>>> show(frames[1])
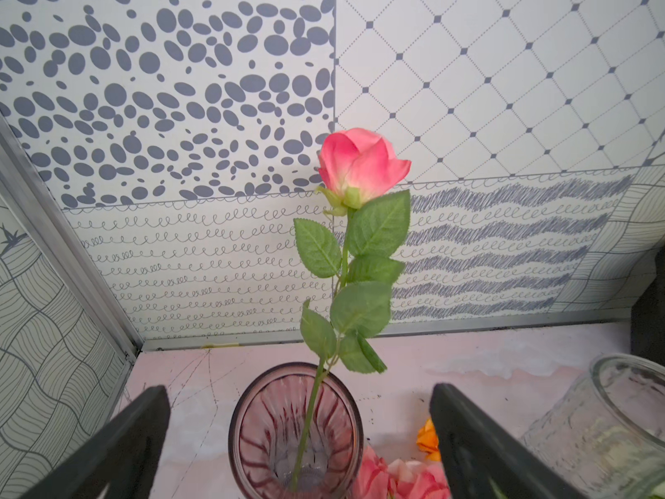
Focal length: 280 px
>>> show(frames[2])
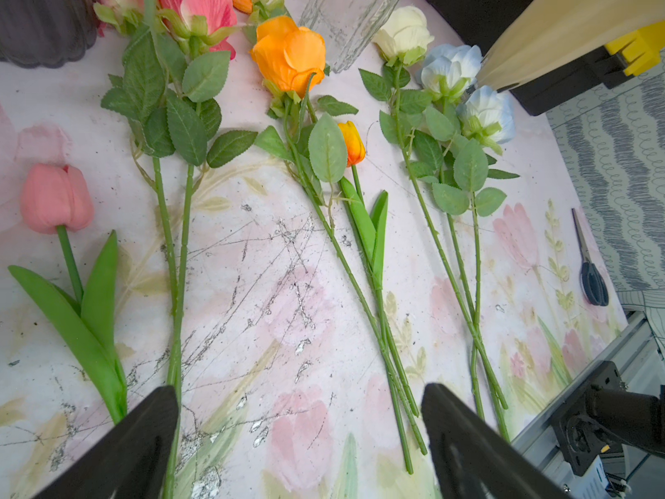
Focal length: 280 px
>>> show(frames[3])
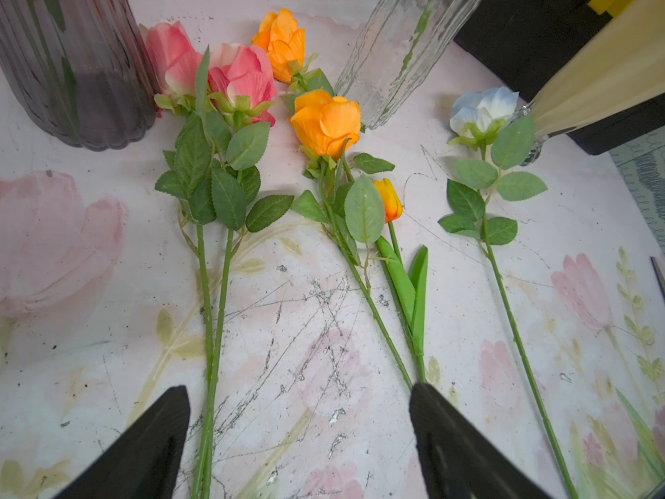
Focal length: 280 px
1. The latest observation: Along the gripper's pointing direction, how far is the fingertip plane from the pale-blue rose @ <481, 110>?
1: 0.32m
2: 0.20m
1: 0.32m
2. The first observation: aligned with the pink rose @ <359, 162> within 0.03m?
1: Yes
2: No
2: No
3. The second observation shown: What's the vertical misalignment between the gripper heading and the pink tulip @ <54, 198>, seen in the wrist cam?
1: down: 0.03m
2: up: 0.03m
2: up: 0.03m
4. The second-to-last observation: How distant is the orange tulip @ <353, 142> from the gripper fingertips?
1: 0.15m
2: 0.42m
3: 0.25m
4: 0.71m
3: 0.25m
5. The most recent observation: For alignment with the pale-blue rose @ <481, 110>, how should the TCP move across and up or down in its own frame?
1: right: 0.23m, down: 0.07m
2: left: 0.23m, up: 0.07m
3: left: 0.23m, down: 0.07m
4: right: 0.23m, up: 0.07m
4: right: 0.23m, up: 0.07m
